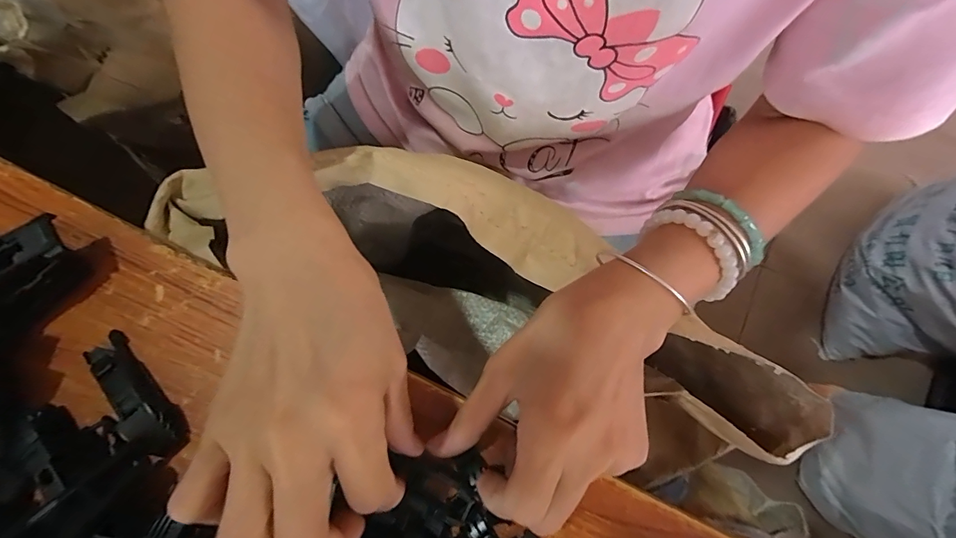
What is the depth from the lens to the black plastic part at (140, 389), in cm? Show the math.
Opposite edges: (93, 349), (172, 457)
Physical size across the line of sight ≈ 6.9 cm
Size in the image = sqrt((172 - 93)^2 + (457 - 349)^2) = 134 px
Focal length ≈ 430 px
Depth = focal length * physical size / size in the image = 430 * 6.9 / 134 = 22.1 cm
